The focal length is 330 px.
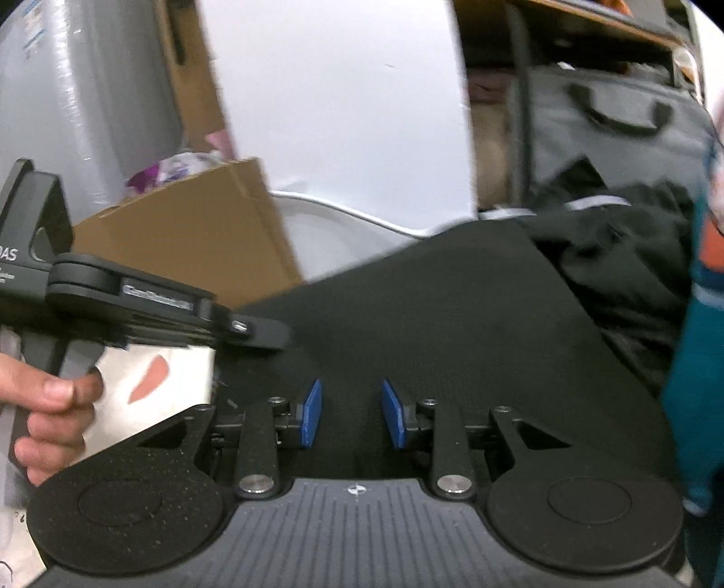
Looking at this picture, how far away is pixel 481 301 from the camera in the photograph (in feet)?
0.63

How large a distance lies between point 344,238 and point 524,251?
0.602 feet

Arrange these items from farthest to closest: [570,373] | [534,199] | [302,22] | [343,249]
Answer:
[534,199]
[343,249]
[302,22]
[570,373]

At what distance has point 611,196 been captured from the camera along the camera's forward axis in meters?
0.33

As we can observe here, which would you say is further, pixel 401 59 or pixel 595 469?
pixel 401 59

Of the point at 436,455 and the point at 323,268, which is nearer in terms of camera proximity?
the point at 436,455

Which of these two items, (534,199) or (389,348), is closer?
(389,348)

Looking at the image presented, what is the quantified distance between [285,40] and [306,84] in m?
0.05

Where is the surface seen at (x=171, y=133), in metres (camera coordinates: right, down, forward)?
(-0.421, -0.386, 0.595)

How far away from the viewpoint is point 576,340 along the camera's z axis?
16.1cm

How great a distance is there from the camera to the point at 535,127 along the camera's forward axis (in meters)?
0.41

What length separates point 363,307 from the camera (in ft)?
0.66

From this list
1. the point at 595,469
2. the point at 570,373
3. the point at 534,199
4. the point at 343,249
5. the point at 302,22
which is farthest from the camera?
the point at 534,199

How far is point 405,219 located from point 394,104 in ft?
0.39

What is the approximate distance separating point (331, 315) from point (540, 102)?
46.7 cm

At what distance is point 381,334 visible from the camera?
0.18 metres

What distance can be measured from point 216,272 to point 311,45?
266 millimetres

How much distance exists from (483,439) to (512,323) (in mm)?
109

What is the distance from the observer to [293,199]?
1.079 feet

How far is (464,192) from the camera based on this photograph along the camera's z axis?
319 mm

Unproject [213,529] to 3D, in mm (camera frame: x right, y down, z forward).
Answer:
(-24, 37, 42)

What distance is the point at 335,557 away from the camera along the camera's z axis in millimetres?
40

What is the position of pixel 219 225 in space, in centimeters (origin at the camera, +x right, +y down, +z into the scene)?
(-14.3, -8.3, 31.8)
